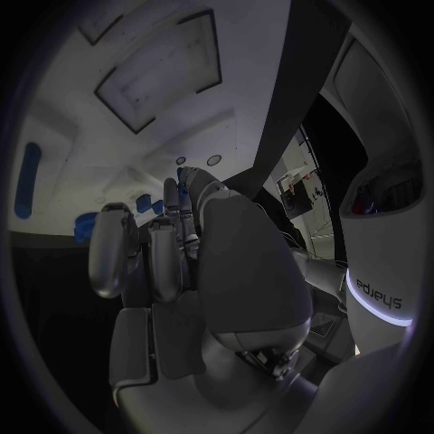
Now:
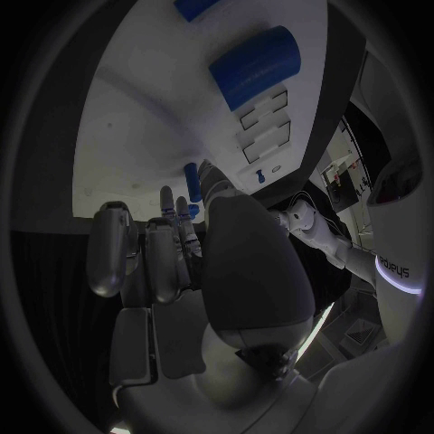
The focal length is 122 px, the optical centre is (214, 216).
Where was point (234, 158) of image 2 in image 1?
[121, 131]
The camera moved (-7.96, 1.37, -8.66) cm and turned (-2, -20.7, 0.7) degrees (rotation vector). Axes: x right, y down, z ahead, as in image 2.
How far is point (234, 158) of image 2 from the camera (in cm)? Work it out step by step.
Same point in image 1: (121, 131)
Lens distortion: too large to triangulate
Depth ≈ 18.2 cm
